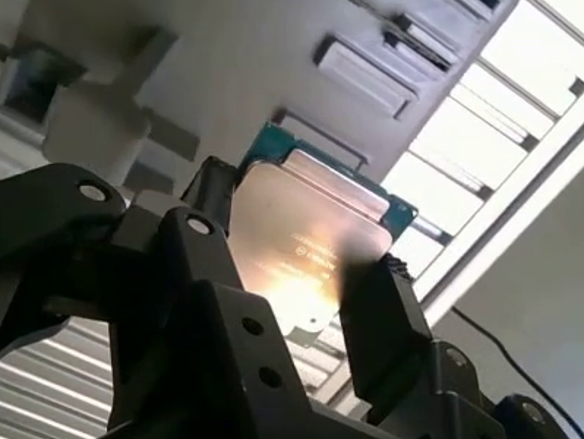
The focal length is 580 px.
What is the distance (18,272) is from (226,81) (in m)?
0.257

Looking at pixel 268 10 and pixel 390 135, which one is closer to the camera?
pixel 268 10

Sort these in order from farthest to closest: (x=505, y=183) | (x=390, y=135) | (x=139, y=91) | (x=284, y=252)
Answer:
(x=505, y=183) → (x=390, y=135) → (x=139, y=91) → (x=284, y=252)

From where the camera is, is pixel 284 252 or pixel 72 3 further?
pixel 72 3

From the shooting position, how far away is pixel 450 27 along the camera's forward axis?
0.317 metres

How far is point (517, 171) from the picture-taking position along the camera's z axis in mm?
367

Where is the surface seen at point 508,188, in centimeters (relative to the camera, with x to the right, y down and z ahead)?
(13.8, -2.0, 37.3)

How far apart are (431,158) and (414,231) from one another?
0.052 m

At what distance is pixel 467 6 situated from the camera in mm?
298

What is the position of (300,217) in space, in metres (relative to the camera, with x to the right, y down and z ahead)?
(0.002, 0.000, 0.135)

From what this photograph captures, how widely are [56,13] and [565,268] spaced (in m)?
1.364

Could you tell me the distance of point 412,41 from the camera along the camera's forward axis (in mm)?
301

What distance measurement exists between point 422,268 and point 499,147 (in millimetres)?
95

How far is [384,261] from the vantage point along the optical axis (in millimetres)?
144

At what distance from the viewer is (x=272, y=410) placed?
7.1 centimetres

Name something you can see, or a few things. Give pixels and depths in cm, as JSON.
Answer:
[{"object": "cpu", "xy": [306, 229], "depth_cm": 13.6}]

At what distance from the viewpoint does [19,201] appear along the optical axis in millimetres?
90

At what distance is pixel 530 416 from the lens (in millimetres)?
108
